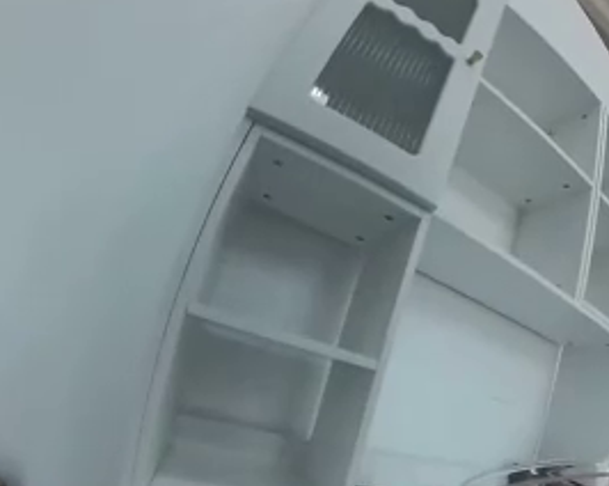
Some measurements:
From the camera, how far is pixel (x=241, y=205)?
Around 25.6 in.
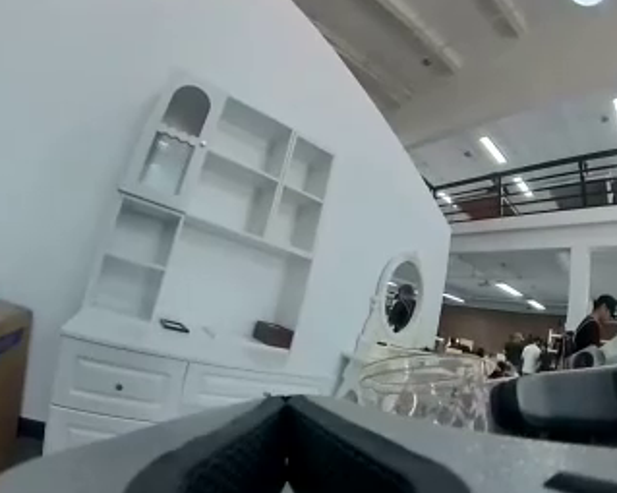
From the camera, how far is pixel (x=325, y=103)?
Around 78.2 in.
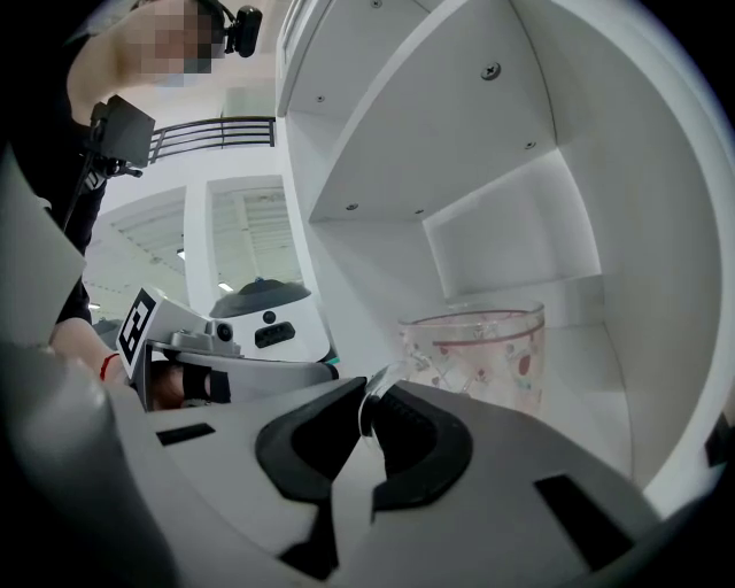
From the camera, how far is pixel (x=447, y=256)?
Around 12.9 in.
